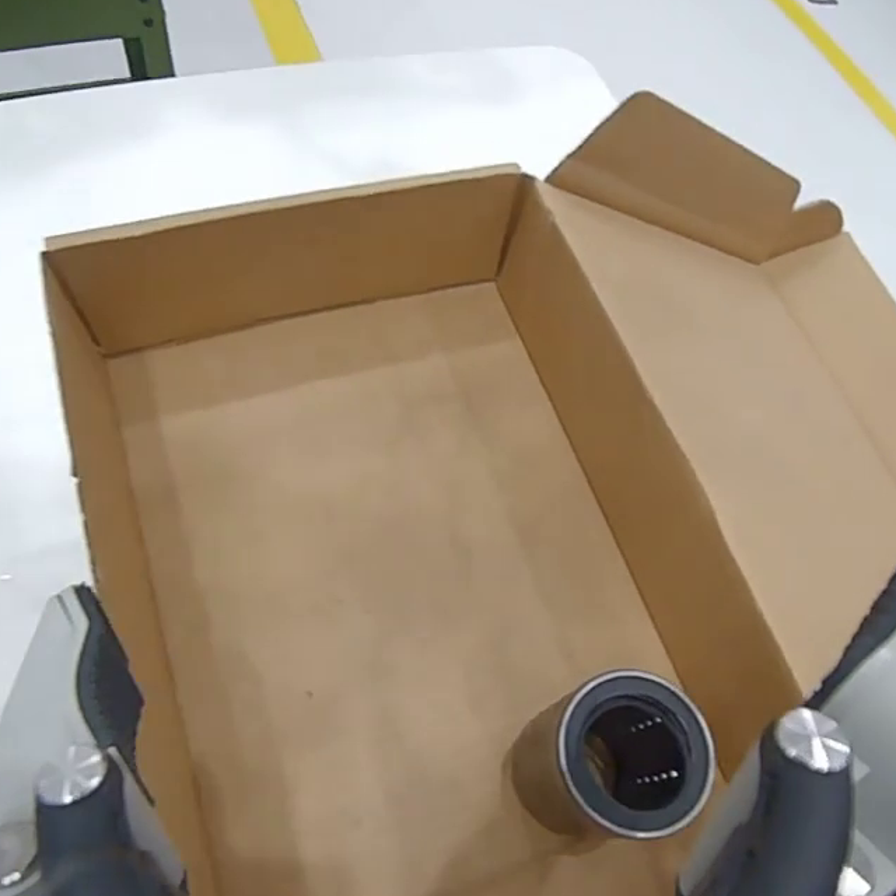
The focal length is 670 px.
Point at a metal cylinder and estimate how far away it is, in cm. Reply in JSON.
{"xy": [615, 756], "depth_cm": 25.3}
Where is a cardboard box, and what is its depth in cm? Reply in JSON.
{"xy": [410, 459], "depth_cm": 31.5}
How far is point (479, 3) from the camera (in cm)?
150.3
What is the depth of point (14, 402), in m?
0.304
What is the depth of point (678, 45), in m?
1.572
